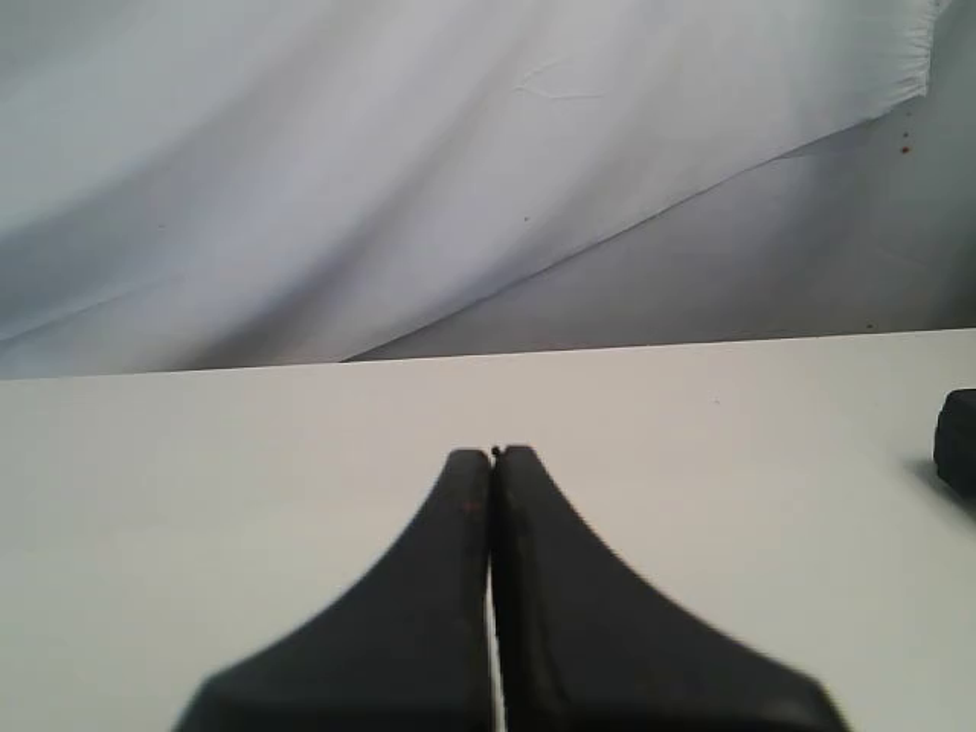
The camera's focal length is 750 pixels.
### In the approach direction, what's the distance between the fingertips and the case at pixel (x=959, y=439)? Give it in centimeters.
Around 30.9 cm forward.

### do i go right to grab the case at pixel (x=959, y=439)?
Yes

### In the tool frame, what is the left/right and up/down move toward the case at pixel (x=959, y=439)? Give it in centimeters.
Go 28.7 cm right and 15.2 cm down.

